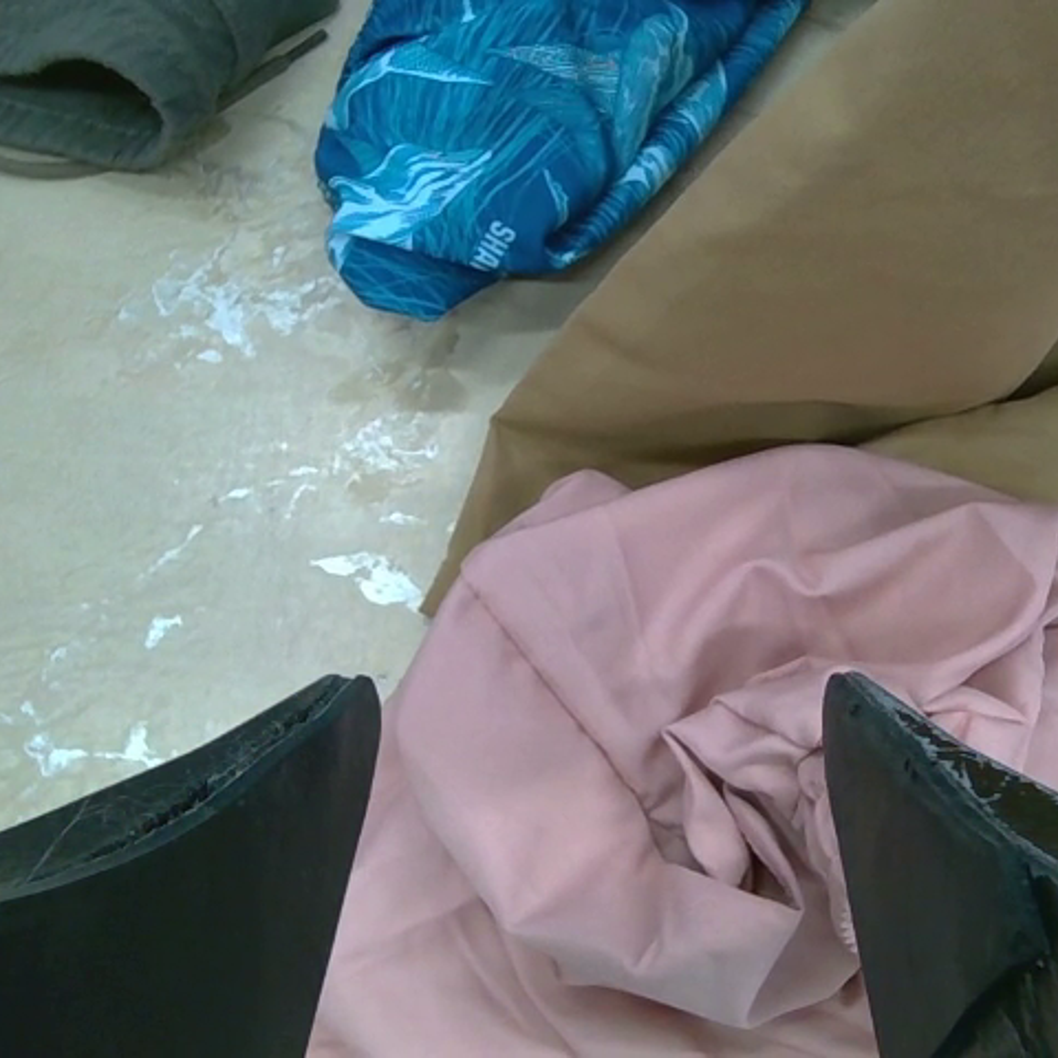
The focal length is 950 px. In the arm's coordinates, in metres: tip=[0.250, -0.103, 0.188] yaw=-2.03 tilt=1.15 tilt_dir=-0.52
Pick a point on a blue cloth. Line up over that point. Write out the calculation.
Blue cloth: pixel (525, 111)
Going straight down, the gripper lands at: (555, 759)
Error right in the picture ≈ -0.017 m
Error up in the picture ≈ 0.207 m
Picture right, in the arm's axes = (cos(yaw), sin(yaw)) = (cos(-2.03), sin(-2.03)) = (-0.443, -0.896)
Picture up, in the arm's axes = (-sin(yaw), cos(yaw)) = (0.896, -0.443)
Move = error right × picture right + error up × picture up = -0.017 × (-0.443, -0.896) + 0.207 × (0.896, -0.443) = (0.193, -0.076) m
New position = tip + move = (0.250, -0.103) + (0.193, -0.076) = (0.443, -0.179) m
Length of the move = √(0.193² + (-0.076)²) = 0.207 m
Lined up before moving (within 0.02 m)? 0.207 ≥ 0.02, so no
